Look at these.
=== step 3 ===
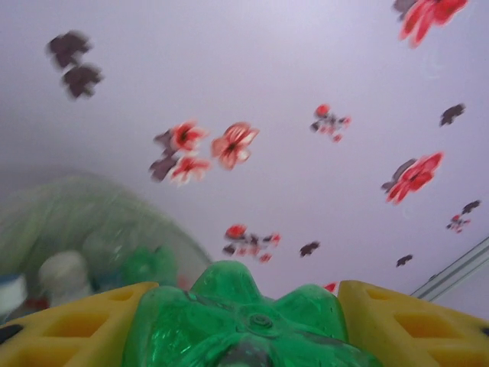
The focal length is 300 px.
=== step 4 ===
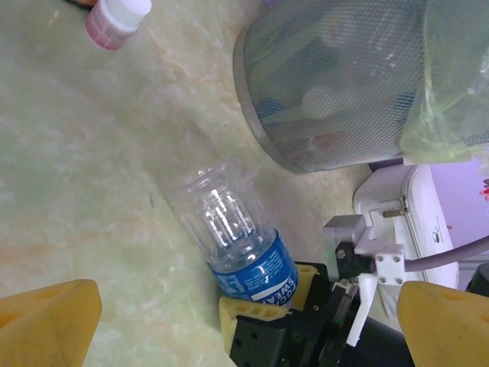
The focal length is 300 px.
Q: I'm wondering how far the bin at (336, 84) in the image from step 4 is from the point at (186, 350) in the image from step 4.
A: 25.6 centimetres
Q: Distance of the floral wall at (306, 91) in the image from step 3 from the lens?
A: 39.4 centimetres
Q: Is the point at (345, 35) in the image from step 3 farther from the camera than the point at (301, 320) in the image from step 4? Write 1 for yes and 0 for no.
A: 1
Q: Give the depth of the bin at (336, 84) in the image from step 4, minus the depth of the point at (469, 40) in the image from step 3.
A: -14.1 centimetres
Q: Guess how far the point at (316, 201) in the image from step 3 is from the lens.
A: 50.8 centimetres
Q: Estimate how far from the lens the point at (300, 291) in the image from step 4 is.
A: 26.3 centimetres
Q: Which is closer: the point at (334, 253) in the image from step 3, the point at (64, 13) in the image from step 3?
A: The point at (64, 13) in the image from step 3
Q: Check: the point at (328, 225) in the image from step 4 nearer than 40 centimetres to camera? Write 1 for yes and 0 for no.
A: 1
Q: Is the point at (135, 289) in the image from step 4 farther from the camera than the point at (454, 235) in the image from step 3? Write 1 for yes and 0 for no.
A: 0
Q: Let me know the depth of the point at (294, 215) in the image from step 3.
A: 51.6 centimetres
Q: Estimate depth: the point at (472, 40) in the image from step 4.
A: 19.5 centimetres
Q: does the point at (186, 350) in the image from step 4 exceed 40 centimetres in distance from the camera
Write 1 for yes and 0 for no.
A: 0
